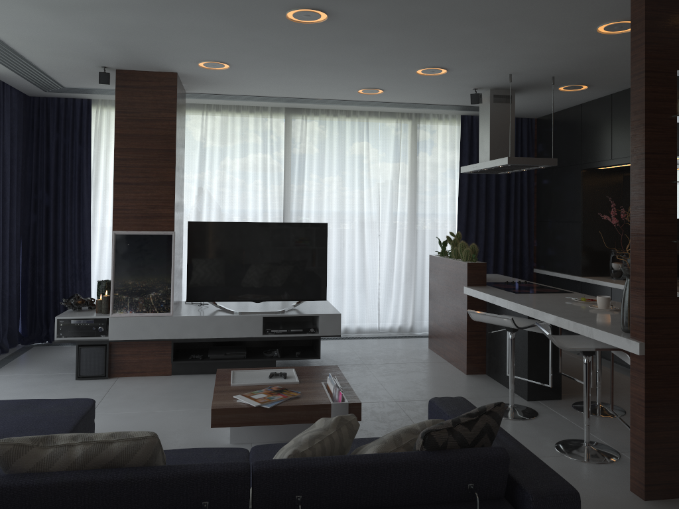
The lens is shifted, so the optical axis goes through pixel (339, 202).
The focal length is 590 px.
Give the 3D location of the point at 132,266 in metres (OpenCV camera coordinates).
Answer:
(-1.71, 0.53, 4.85)

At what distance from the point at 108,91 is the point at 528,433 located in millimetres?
4766

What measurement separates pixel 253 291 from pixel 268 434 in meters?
1.82

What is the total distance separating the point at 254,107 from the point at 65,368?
3.26 m

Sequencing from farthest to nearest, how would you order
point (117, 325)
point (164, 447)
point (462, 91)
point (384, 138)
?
point (384, 138) > point (462, 91) > point (117, 325) > point (164, 447)

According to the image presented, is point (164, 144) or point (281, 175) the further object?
point (281, 175)

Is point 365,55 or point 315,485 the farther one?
point 365,55

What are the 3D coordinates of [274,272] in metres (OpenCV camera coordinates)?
(-0.58, 0.63, 5.21)

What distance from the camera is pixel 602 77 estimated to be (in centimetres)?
496

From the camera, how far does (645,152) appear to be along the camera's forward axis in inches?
113

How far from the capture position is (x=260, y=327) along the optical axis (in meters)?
4.98

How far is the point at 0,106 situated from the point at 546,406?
5.28 meters

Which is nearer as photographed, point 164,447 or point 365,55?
point 164,447

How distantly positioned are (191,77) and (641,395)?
412cm

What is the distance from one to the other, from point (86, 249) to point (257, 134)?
2181 millimetres

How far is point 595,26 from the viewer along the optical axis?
11.9ft

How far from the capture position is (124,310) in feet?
15.8

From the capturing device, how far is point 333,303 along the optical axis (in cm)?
667

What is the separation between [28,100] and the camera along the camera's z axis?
608 centimetres

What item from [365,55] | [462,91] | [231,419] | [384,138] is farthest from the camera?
[384,138]

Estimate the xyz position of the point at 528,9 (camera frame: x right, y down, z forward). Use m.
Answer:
(1.08, -1.11, 3.36)

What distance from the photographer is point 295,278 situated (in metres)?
5.24

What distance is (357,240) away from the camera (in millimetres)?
6720
